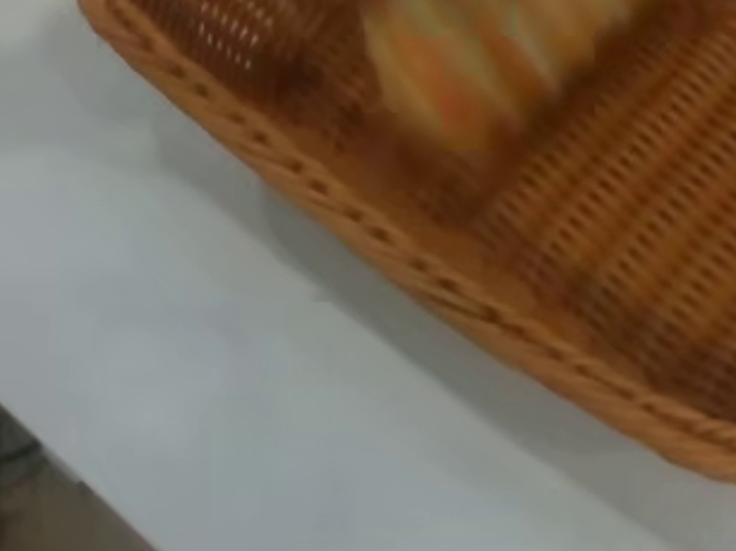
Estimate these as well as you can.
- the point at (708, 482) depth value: 45.3 cm
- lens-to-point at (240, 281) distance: 51.0 cm
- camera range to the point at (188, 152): 53.7 cm
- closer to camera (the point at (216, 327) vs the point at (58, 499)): the point at (216, 327)
